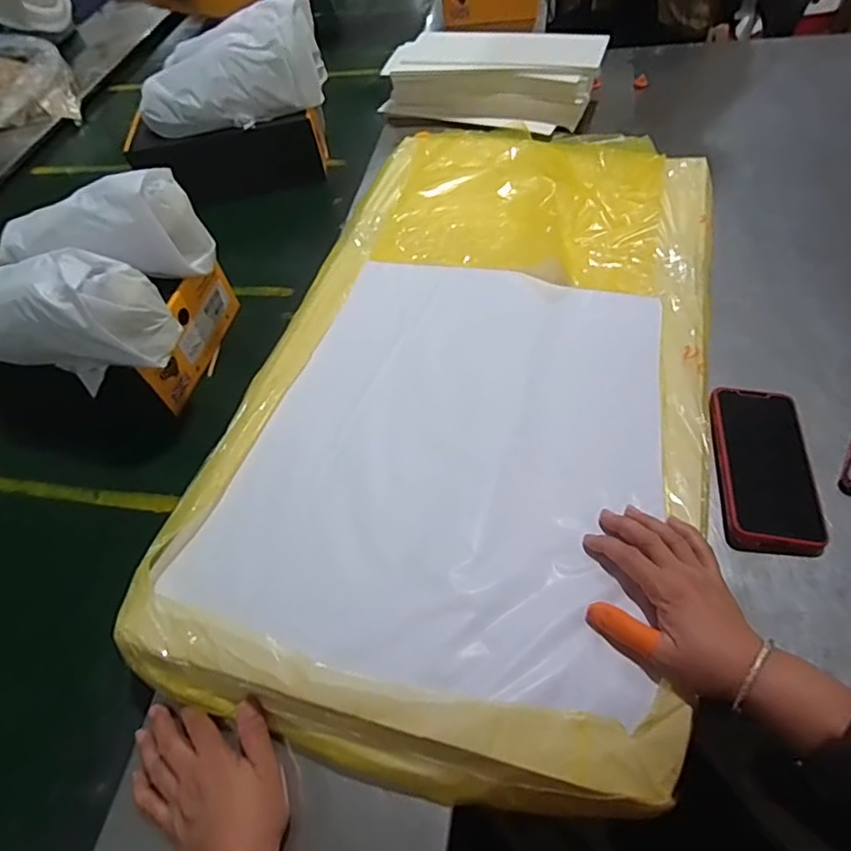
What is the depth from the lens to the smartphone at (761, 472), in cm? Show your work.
Edge pixels: (757, 390), (778, 555)
Actual size across the line of sight: about 16.1 cm
Size in the image = sqrt((778 - 757)^2 + (555 - 390)^2) = 166 px
Focal length: about 550 px
Distance from the camera = focal length * actual size / size in the image = 550 * 16.1 / 166 = 53.3 cm
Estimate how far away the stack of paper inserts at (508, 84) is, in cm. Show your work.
Edge pixels: (381, 70), (596, 79)
Actual size across the line of sight: about 37.0 cm
Size in the image = sqrt((596 - 381)^2 + (79 - 70)^2) = 215 px
Distance from the camera = focal length * actual size / size in the image = 550 * 37.0 / 215 = 94.7 cm
